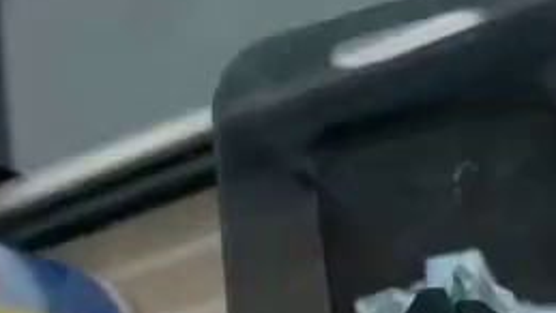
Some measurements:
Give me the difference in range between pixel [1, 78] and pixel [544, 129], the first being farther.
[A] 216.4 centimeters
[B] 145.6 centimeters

B

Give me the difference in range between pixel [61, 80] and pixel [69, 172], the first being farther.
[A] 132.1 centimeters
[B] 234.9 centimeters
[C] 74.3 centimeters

A

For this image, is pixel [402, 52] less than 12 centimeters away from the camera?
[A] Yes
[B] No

B

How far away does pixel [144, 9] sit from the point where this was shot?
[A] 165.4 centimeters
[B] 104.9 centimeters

A

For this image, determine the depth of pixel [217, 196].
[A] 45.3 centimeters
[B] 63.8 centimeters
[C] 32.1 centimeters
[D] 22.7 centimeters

C

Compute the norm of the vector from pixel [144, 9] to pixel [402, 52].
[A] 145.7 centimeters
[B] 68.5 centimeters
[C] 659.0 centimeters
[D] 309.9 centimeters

A

